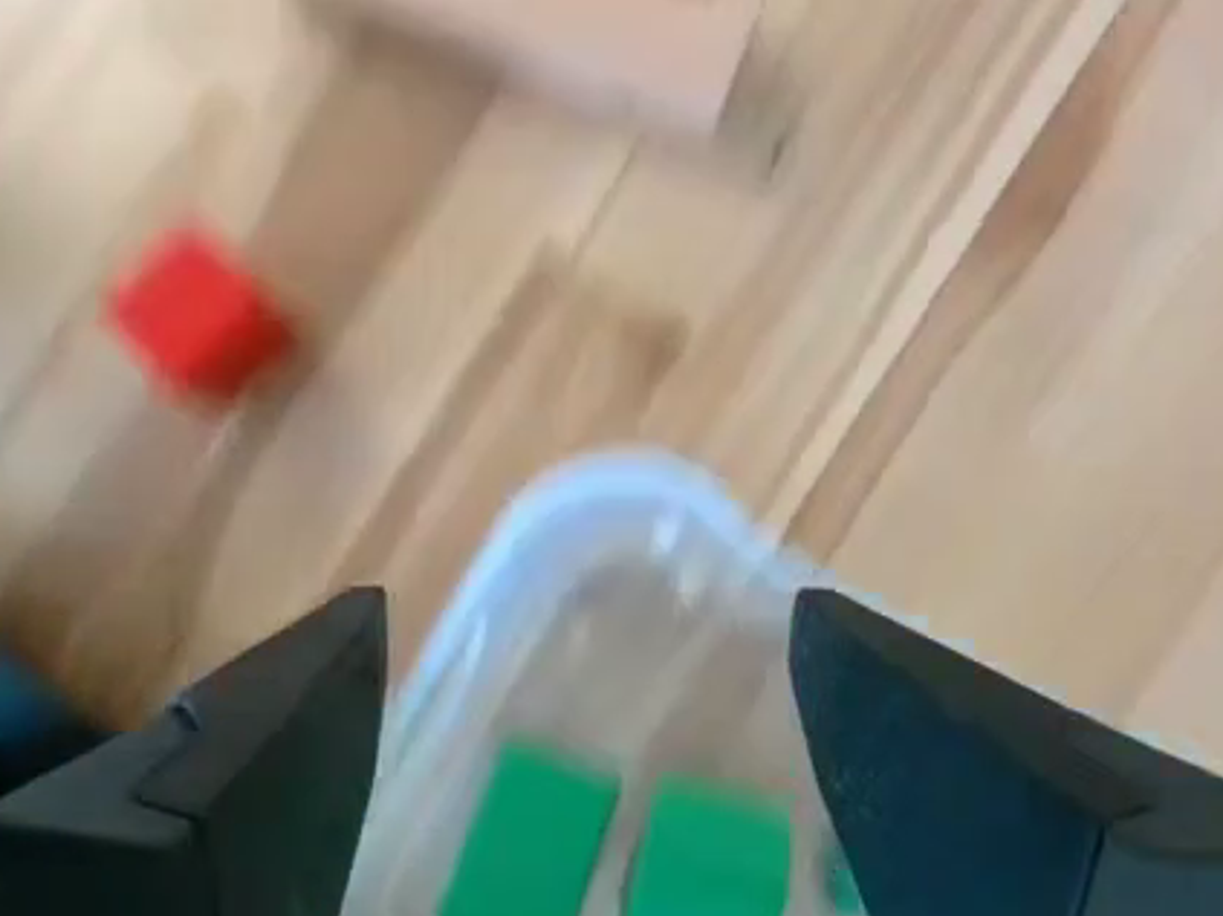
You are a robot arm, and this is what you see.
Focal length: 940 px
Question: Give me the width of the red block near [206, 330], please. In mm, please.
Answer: 36 mm

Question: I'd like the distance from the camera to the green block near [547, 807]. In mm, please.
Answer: 210 mm

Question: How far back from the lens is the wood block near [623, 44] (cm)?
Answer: 22.9 cm

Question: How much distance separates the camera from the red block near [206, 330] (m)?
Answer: 0.215 m

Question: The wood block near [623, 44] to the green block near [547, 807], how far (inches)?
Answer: 7.2 in

